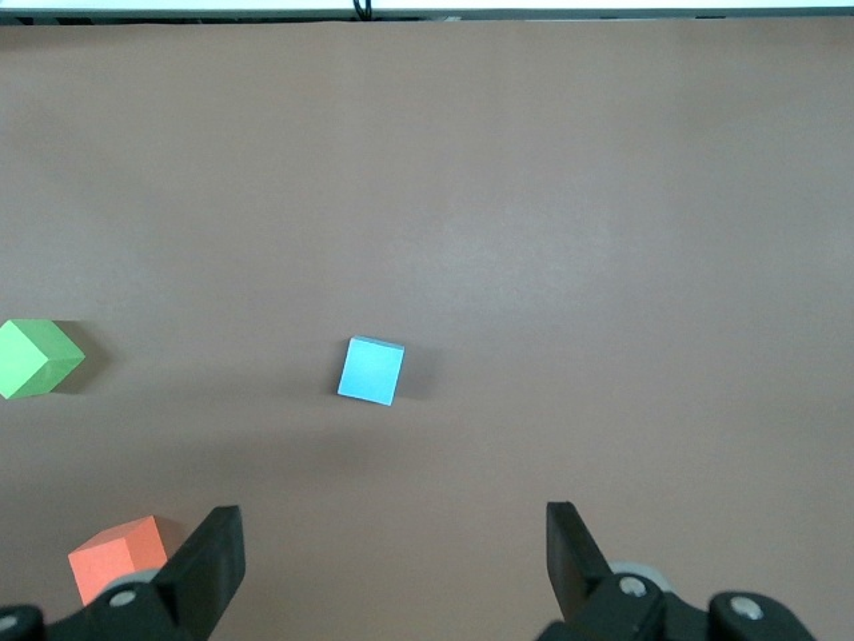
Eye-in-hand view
the light blue block at x=371, y=366 fingertip range:
387 mm.
